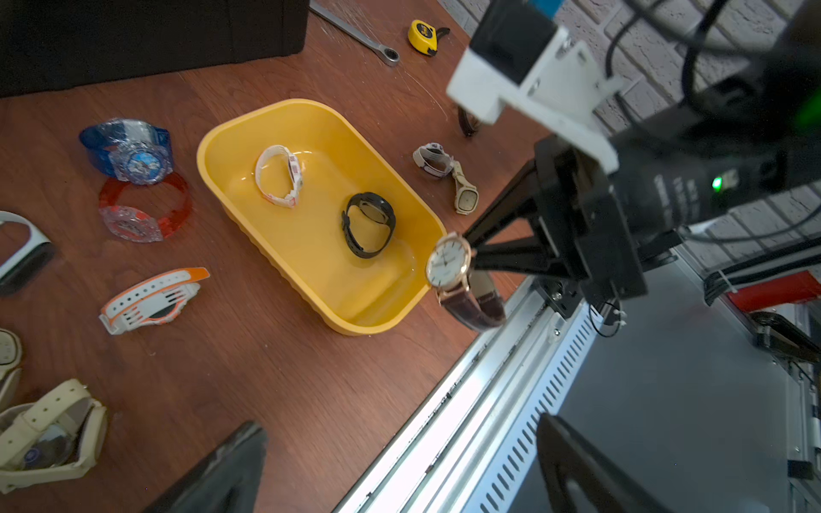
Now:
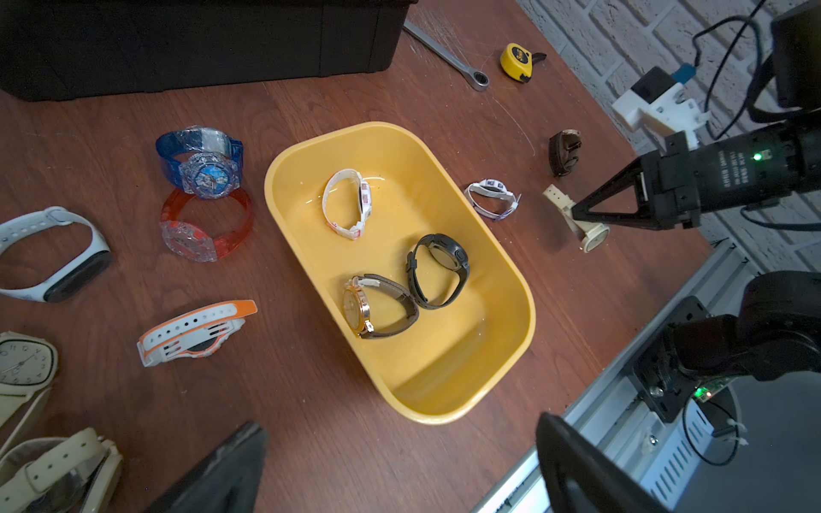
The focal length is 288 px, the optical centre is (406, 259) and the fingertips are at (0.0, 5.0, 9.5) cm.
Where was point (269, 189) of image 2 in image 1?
[203, 167]
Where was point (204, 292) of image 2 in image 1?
[155, 269]
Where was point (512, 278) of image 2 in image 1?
[430, 220]
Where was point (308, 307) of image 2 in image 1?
[257, 270]
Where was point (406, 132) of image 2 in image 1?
[325, 107]
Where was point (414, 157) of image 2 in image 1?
[336, 130]
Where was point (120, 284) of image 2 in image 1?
[69, 272]
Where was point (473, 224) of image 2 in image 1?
[393, 180]
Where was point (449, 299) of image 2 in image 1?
[382, 247]
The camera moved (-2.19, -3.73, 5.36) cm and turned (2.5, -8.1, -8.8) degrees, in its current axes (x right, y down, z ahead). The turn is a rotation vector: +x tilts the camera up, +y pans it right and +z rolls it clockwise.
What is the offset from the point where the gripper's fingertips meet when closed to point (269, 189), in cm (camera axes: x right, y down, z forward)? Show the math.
Same point in image 1: (203, 167)
Lens distortion: small
With the camera's turn undone = (203, 167) rotated by (-2.5, 8.1, 8.8) degrees = (274, 163)
Disparity in y = 163 - 189 = -26 px
Pixels from centre = 163 - 259 = -96 px
Depth = (focal length · move down - pixels from centre · move ahead) / disparity = (288 · (-3.73) - (-96) · 5.36) / (-26) = (-1074.24 - (-514.56)) / (-26) = -559.68 / (-26) = 21.5 cm
Right of the camera ≈ -10.2 cm
Down from the camera ≈ -4.9 cm
Offset = (right, down, depth) - fingertips = (-10.2, -4.9, 21.5) - (0.0, 5.0, 9.5) = (-10.2, -9.9, 12.0) cm
Between the fingers? no
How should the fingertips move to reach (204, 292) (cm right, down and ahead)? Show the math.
Same point in image 1: (155, 269)
Lens distortion: small
With the camera's turn undone = (155, 269) rotated by (-2.5, 8.1, 8.8) degrees = (219, 248)
Disparity in y = 248 - 292 = -44 px
Pixels from centre = 248 - 259 = -11 px
Depth = (focal length · move down - pixels from centre · move ahead) / disparity = (288 · (-3.73) - (-11) · 5.36) / (-44) = (-1074.24 - (-58.96)) / (-44) = -1015.28 / (-44) = 23.1 cm
Right of the camera ≈ -16.3 cm
Down from the camera ≈ 2.4 cm
Offset = (right, down, depth) - fingertips = (-16.3, 2.4, 23.1) - (0.0, 5.0, 9.5) = (-16.3, -2.6, 13.6) cm
Between the fingers? no
